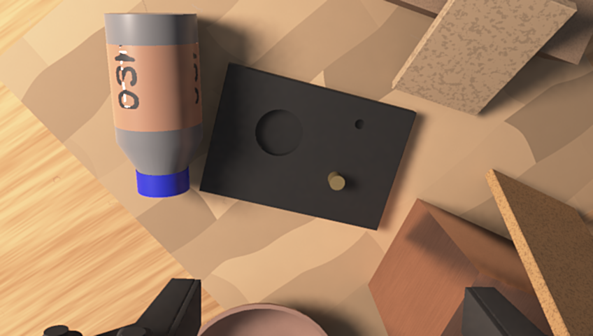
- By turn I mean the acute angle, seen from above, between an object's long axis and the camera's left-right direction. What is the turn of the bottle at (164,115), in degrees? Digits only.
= 90
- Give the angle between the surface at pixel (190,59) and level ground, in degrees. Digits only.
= 61
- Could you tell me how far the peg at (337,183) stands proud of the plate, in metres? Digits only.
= 0.009
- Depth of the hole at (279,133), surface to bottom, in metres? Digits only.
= 0.006
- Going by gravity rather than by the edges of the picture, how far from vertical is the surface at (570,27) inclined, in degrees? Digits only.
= 90
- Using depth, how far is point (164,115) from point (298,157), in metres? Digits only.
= 0.090
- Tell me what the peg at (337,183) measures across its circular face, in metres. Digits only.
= 0.009
